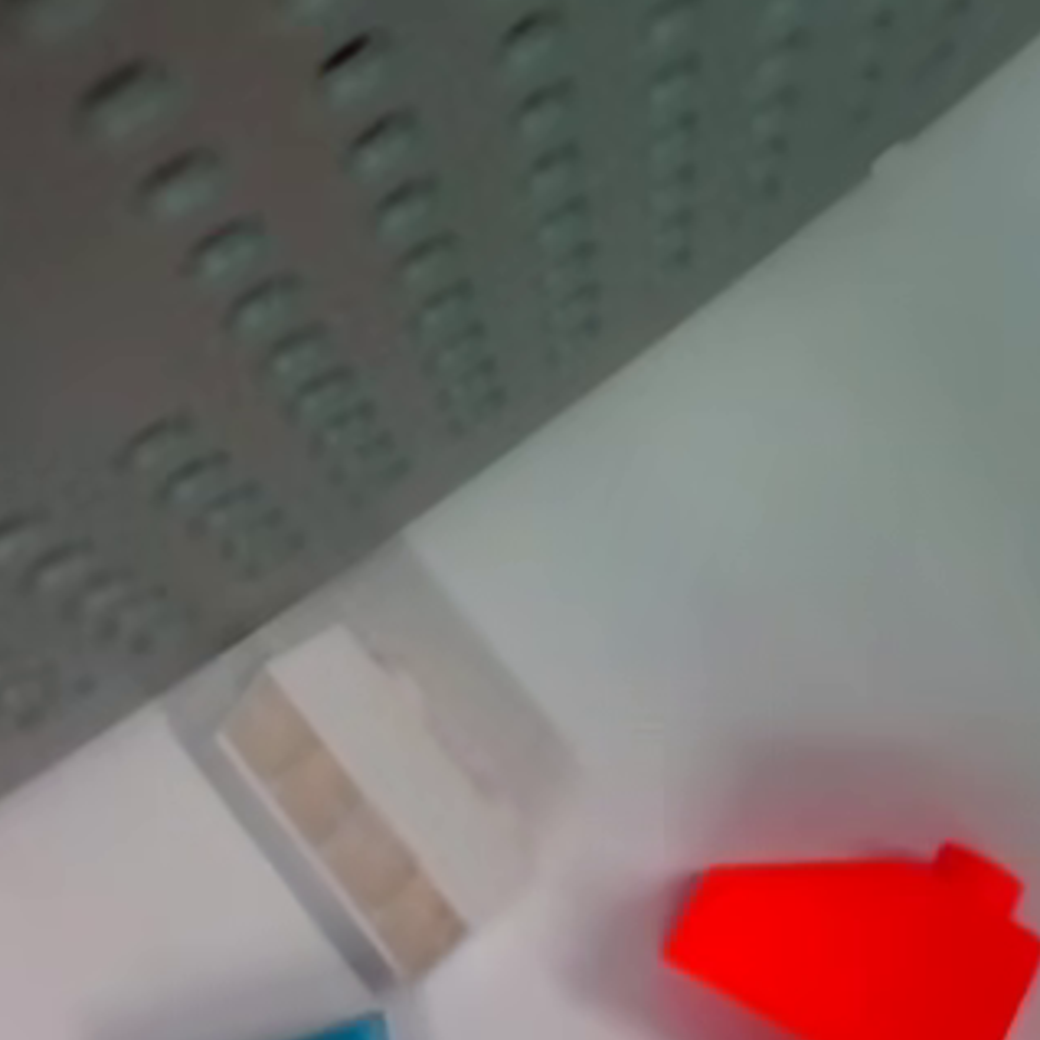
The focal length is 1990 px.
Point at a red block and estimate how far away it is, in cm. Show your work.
Position in the image: (884, 963)
Endpoints: (748, 867), (1012, 1017)
Apparent size = √((1012 - 748)² + (1017 - 867)²) = 304 px
Real size ≈ 2.7 cm
Distance from the camera = focal length · real size / apparent size = 1990 · 2.7 / 304 = 17.7 cm
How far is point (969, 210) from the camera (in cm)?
21.3
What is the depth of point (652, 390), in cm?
20.7
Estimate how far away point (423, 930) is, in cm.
18.4
